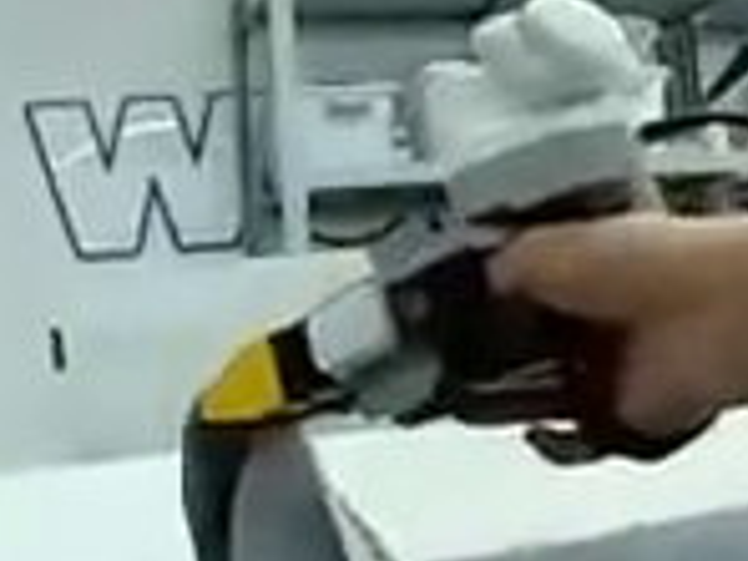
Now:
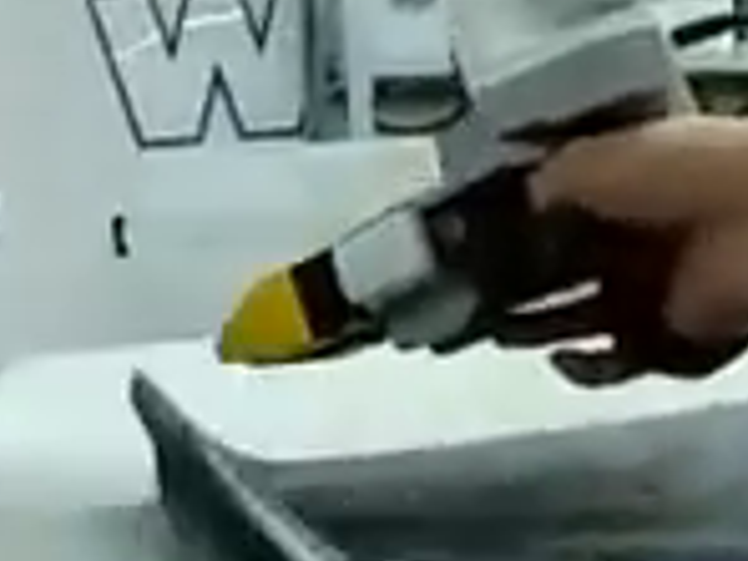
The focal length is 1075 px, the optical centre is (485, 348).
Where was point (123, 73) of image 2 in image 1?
[61, 184]
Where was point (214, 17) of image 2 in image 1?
[150, 128]
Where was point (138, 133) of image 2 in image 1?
[77, 246]
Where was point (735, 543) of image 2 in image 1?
out of view
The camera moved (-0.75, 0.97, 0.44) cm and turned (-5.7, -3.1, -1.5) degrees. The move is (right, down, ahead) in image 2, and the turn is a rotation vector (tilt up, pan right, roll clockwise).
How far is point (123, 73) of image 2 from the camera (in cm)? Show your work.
Same point in image 1: (61, 184)
Lens distortion: too large to triangulate
Depth ≈ 268.6 cm
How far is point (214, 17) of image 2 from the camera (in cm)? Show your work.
Same point in image 1: (150, 128)
Lens distortion: too large to triangulate
Depth ≈ 277.9 cm
